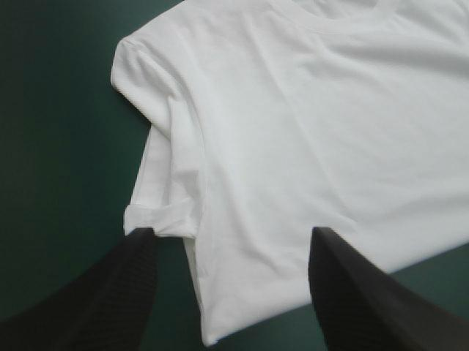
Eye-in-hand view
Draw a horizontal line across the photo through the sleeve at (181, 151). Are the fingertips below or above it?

The fingertips appear below the sleeve at (181, 151) in the photo.

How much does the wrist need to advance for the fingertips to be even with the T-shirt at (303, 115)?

24.4 centimeters forward.

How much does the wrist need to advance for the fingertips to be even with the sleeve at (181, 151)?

20.3 centimeters forward.

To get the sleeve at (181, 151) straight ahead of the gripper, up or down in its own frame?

Move the gripper down.

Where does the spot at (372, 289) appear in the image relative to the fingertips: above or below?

The spot at (372, 289) appears below the fingertips in the image.

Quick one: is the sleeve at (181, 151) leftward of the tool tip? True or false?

true

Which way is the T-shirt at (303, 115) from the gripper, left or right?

Looks like right.

